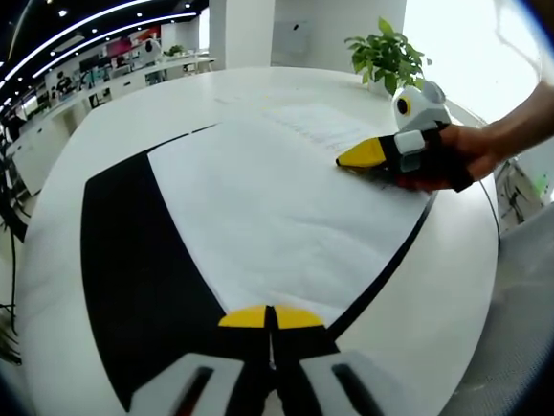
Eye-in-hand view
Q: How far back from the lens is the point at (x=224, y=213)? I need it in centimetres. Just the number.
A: 17.1
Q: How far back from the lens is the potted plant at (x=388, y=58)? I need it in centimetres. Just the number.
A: 55.6
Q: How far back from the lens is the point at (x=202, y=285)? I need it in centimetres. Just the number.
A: 12.6
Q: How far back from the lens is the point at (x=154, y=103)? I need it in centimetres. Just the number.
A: 43.2
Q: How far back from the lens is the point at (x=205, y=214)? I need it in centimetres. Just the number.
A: 16.9
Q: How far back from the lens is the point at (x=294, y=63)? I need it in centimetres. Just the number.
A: 267.5
